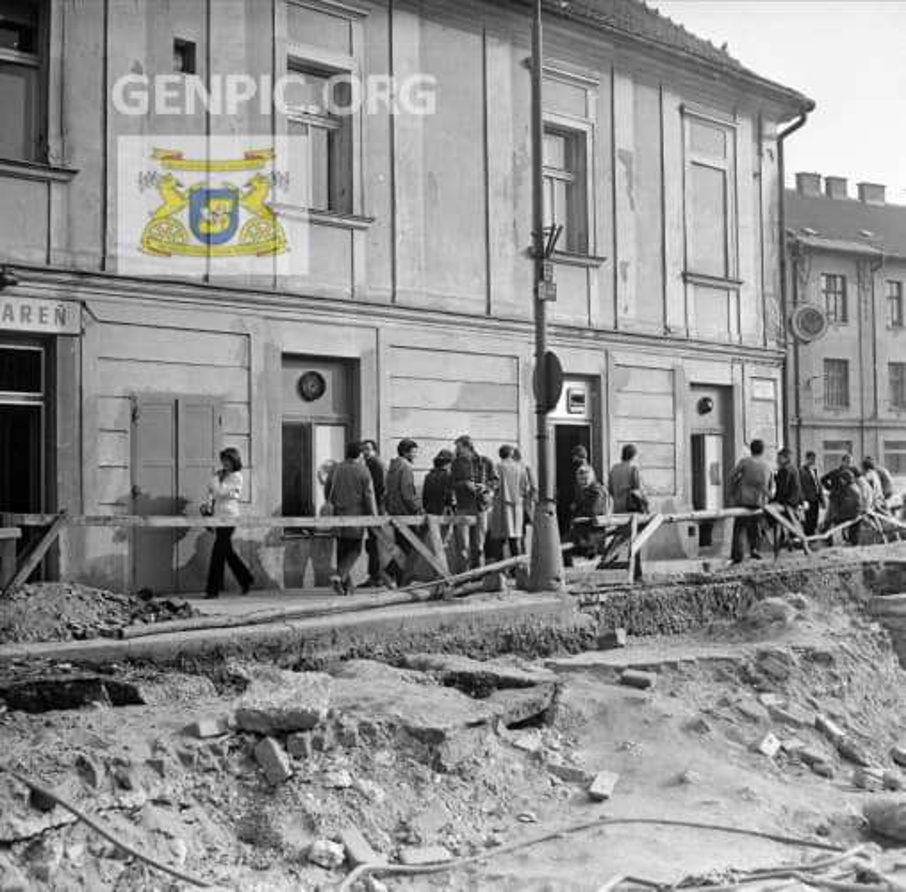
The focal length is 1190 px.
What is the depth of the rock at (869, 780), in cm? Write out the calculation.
Opposite edges: (851, 781), (883, 781)
Real size ≈ 22.1 cm
Size in the image = 883 − 851 = 32 px
Depth = focal length × real size / size in the image = 1190 × 22.1 / 32 = 821.8 cm
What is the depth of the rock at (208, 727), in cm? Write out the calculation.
Opposite edges: (181, 731), (229, 725)
Real size ≈ 26.4 cm
Size in the image = √((229 − 181)² + (731 − 725)²) = 48 px
Depth = focal length × real size / size in the image = 1190 × 26.4 / 48 = 654.5 cm
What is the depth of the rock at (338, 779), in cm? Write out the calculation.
Opposite edges: (323, 778), (353, 778)
Real size ≈ 15.7 cm
Size in the image = 353 − 323 = 30 px
Depth = focal length × real size / size in the image = 1190 × 15.7 / 30 = 622.8 cm
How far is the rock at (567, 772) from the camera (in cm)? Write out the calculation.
Opposite edges: (547, 768), (592, 778)
Real size ≈ 28.5 cm
Size in the image = √((592 − 547)² + (778 − 768)²) = 46 px
Depth = focal length × real size / size in the image = 1190 × 28.5 / 46 = 737.3 cm
